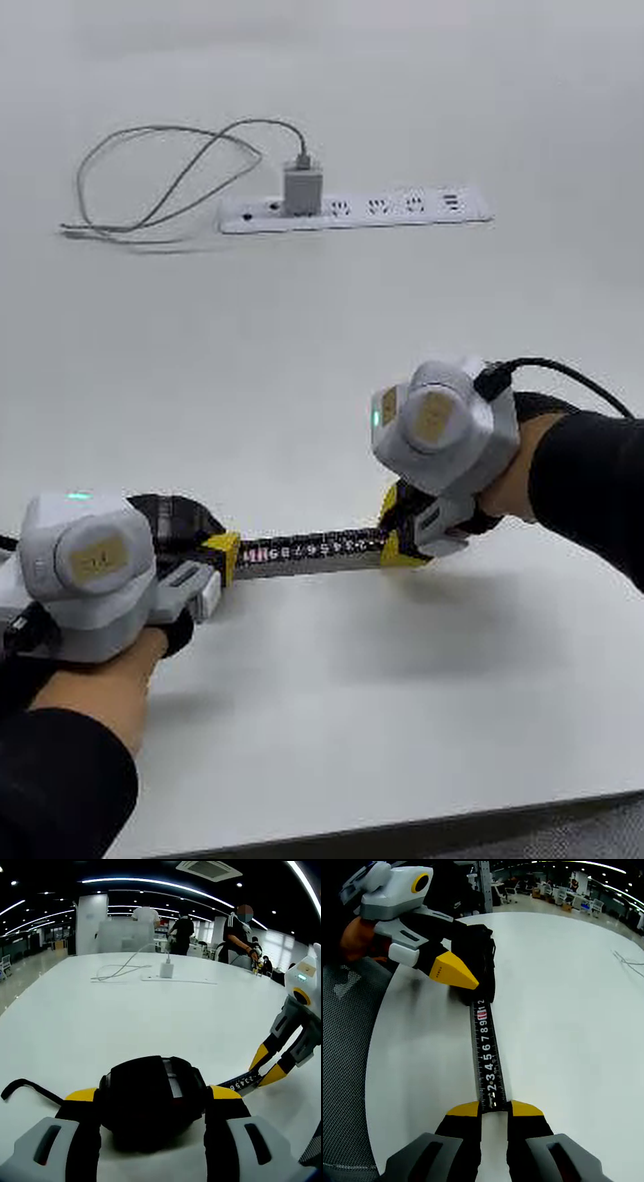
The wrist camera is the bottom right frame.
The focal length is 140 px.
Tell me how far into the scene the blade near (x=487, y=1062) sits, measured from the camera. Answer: 11.7cm.
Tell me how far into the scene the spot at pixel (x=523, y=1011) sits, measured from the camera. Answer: 16.2cm.
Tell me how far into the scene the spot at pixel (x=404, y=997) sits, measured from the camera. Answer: 20.9cm.
